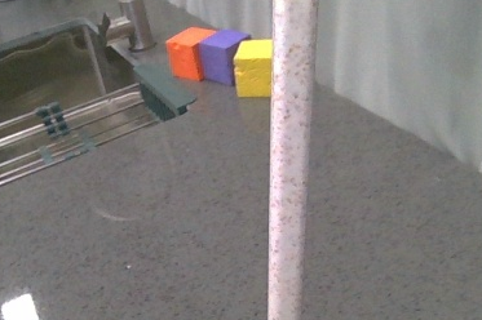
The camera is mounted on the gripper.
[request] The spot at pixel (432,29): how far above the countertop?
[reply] 12.4 cm
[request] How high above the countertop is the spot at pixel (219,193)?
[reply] 0.0 cm
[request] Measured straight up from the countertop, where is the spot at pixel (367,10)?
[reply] 12.4 cm
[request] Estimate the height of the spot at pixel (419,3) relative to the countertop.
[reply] 14.7 cm
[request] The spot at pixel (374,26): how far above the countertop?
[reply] 10.8 cm
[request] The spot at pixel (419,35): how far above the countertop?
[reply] 11.4 cm
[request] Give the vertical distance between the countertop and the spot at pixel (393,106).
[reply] 1.9 cm
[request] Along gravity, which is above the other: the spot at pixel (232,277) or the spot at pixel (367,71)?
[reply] the spot at pixel (367,71)
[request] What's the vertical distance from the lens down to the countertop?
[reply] 34.6 cm
